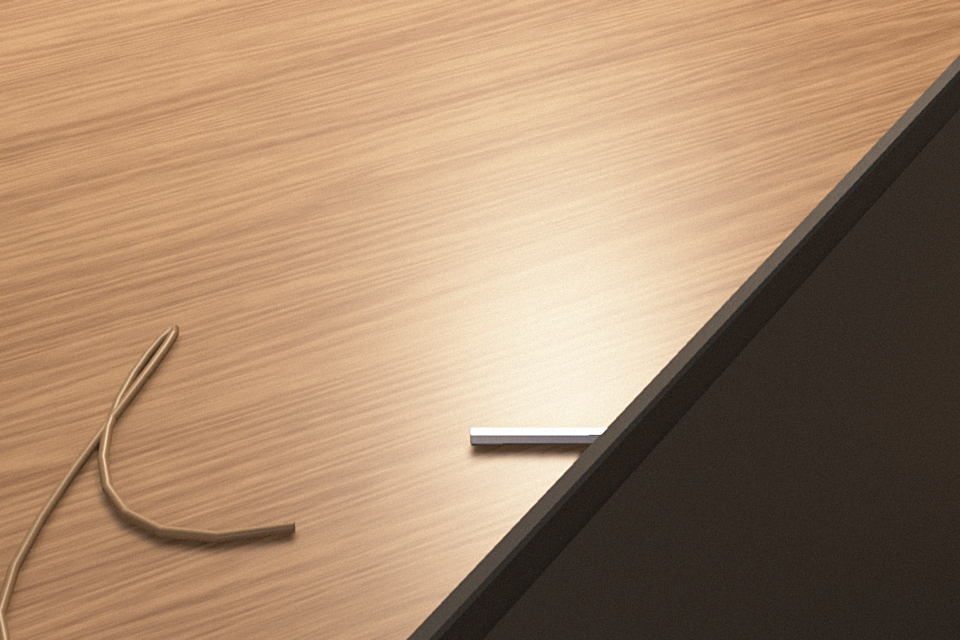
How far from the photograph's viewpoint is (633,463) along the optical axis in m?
0.351

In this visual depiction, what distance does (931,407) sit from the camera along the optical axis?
0.451 metres

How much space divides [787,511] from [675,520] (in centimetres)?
4.8

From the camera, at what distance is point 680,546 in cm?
36.2

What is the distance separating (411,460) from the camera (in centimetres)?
62.6

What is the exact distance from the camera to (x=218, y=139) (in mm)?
848

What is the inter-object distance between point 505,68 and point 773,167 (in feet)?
0.619

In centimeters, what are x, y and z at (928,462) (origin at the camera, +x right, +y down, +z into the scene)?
(13.5, 4.3, 44.9)

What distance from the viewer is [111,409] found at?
65.7 centimetres

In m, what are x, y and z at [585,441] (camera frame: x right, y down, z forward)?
(0.044, 0.051, 0.623)

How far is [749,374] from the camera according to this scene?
1.264 feet

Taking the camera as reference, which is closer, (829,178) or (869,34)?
(829,178)

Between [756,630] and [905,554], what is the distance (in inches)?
3.03

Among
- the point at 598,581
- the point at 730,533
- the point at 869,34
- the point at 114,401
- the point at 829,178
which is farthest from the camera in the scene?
the point at 869,34

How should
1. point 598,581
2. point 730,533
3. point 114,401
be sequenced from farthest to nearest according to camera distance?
point 114,401 > point 730,533 > point 598,581

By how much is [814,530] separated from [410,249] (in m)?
0.379

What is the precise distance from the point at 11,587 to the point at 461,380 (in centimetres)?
20.9

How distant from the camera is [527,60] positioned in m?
0.901

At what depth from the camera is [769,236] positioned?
739 millimetres

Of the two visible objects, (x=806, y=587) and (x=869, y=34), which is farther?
(x=869, y=34)

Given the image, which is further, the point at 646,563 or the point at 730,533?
the point at 730,533

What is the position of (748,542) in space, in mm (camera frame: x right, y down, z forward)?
(69, 57, 382)

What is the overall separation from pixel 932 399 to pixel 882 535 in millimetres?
50
